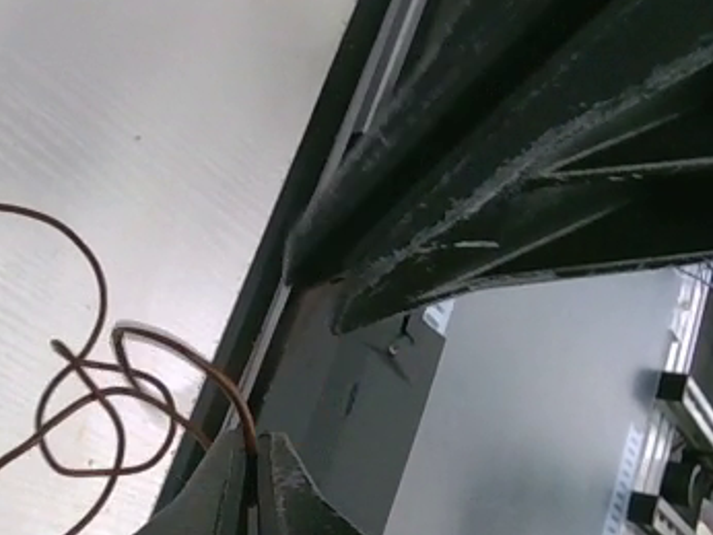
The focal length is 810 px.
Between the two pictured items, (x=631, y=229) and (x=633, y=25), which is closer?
(x=633, y=25)

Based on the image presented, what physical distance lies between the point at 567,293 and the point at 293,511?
1.926 feet

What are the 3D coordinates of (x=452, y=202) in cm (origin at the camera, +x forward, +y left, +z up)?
(12.7, -1.4, 1.0)

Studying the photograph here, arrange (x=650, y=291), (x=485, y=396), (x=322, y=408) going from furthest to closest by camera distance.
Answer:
(x=650, y=291) → (x=485, y=396) → (x=322, y=408)

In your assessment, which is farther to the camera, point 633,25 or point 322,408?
point 322,408

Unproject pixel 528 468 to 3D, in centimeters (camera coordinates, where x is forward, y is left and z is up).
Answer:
(61.8, -13.0, -15.3)

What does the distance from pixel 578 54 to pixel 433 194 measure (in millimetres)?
28

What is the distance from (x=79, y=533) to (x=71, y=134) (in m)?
0.159

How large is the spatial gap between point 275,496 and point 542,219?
69mm

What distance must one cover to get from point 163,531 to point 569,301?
0.601 metres

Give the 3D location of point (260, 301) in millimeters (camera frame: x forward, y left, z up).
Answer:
(395, 47, -17)

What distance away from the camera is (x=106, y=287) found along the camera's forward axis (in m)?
0.321

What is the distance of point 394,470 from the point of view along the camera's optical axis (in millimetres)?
476

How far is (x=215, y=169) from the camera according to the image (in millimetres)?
367

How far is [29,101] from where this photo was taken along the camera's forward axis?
0.965ft

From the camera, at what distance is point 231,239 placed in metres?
0.376

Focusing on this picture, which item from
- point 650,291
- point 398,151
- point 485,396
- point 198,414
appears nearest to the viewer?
point 398,151

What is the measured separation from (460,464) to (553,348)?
14.9 cm

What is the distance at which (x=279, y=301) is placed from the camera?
0.407 meters

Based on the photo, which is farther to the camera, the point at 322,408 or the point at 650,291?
the point at 650,291

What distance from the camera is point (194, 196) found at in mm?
358

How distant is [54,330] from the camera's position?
302 mm

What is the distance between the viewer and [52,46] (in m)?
0.301
